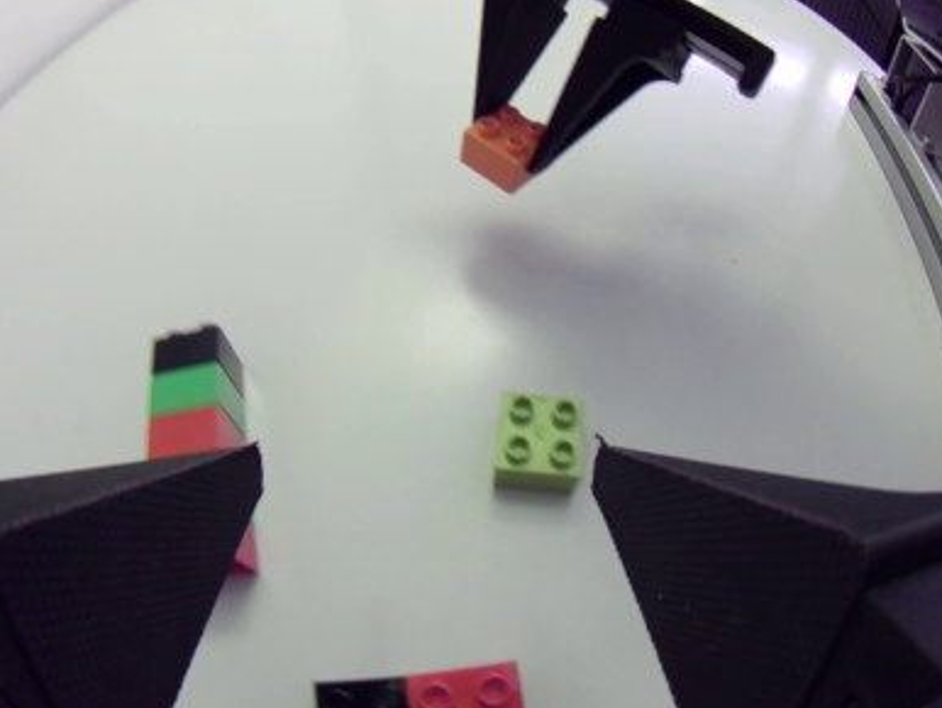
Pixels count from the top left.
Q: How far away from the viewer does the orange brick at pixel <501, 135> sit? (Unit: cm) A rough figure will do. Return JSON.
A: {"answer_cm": 23}
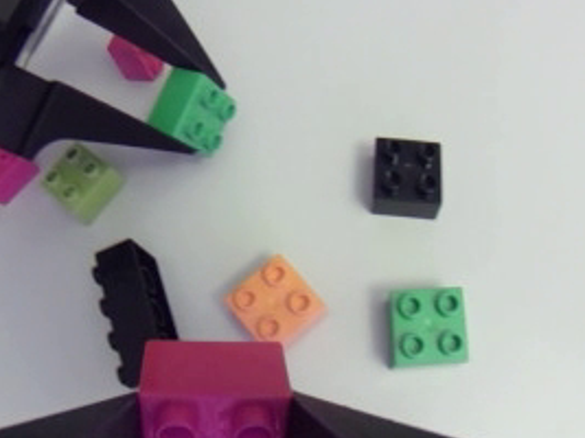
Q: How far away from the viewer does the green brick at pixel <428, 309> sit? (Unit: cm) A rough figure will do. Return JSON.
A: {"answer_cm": 19}
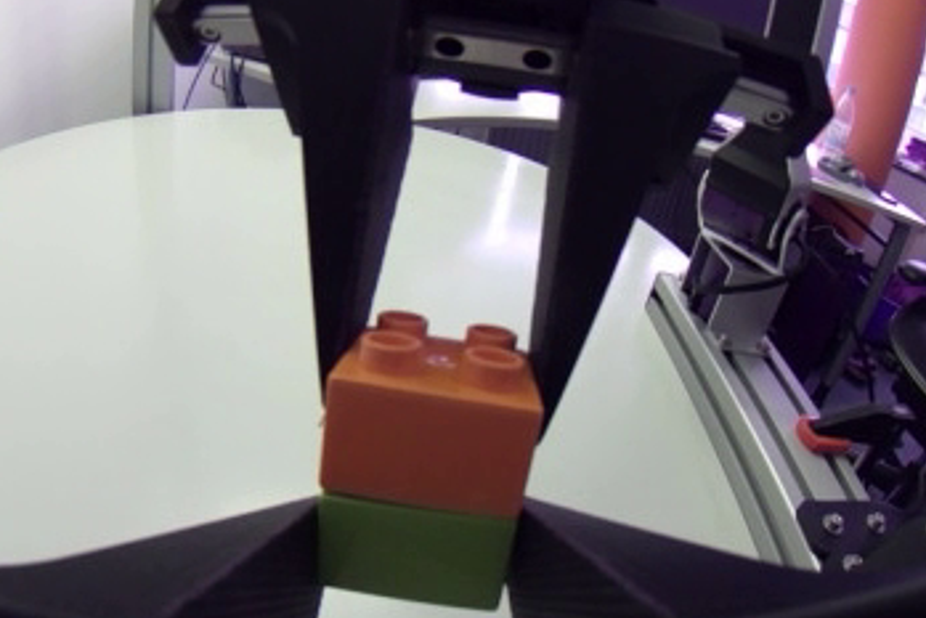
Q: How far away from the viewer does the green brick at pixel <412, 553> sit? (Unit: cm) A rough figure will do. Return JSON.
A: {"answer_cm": 9}
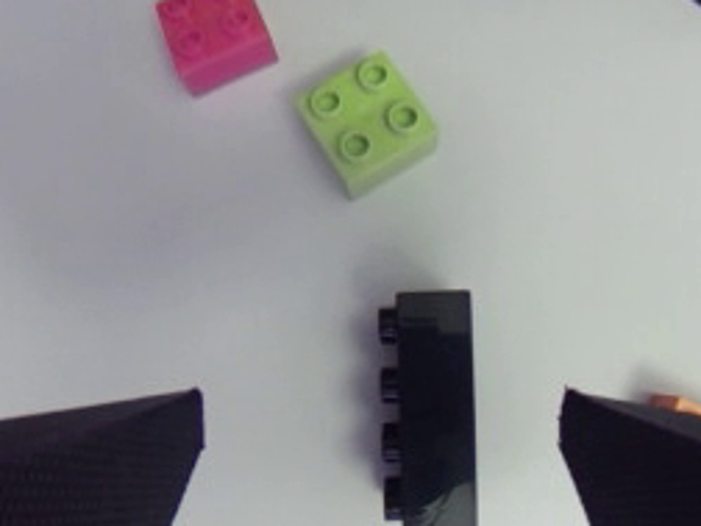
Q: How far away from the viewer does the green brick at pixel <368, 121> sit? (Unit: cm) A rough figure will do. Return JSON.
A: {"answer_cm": 18}
